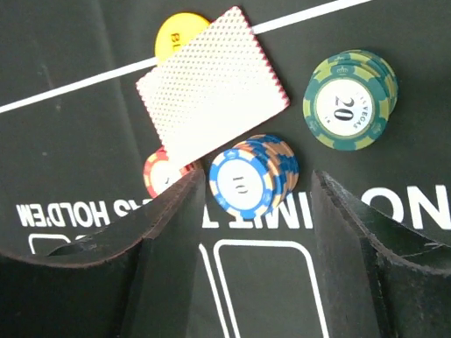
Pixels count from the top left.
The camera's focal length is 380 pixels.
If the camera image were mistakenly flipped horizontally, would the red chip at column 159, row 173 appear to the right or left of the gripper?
right
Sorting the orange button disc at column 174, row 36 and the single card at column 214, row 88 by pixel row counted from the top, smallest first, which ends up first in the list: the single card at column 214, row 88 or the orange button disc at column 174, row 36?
the orange button disc
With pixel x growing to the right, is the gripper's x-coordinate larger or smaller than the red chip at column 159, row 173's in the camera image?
larger
